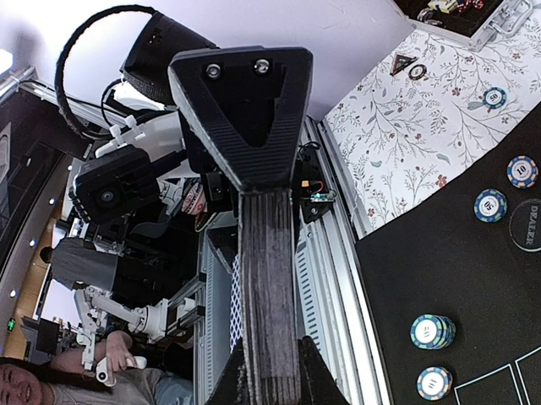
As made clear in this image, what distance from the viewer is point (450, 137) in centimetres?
37.0

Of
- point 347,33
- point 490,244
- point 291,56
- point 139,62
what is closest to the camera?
point 291,56

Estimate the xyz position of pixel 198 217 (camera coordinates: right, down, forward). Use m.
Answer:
(-0.270, 0.058, 1.030)

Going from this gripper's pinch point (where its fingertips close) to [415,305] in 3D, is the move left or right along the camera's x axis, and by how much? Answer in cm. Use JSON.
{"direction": "right", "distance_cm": 18.2}

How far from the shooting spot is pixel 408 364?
29.2 centimetres

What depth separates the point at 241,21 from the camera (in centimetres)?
55.0

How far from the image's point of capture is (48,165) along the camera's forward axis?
4077 mm

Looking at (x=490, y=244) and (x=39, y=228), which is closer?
(x=490, y=244)

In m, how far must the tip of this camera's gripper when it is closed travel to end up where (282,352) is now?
0.03

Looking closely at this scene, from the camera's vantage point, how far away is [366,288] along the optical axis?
38.9 centimetres

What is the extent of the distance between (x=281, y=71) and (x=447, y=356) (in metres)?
0.34

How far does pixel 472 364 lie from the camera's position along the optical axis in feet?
0.76

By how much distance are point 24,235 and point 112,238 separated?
68.96 inches

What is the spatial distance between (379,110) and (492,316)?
421mm

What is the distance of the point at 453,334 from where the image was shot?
10.29 inches

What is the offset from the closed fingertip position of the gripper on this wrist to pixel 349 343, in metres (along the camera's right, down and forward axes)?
(0.112, 0.158, 0.286)

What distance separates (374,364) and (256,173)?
0.37 metres

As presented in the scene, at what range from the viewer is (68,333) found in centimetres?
235.0

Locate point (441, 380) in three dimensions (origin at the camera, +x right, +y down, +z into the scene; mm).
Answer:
(188, 200, 238)

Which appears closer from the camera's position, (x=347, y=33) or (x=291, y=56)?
(x=291, y=56)

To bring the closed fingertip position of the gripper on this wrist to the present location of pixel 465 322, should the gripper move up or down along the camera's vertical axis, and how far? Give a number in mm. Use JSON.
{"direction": "down", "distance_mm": 88}

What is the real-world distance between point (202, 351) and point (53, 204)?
4916 millimetres

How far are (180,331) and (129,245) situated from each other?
2804 mm

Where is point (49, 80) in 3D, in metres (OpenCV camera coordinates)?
(-0.595, -0.323, 0.562)

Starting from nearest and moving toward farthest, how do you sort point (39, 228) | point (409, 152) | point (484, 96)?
1. point (484, 96)
2. point (409, 152)
3. point (39, 228)

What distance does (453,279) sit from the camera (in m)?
0.29

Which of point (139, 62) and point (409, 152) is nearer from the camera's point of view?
point (139, 62)
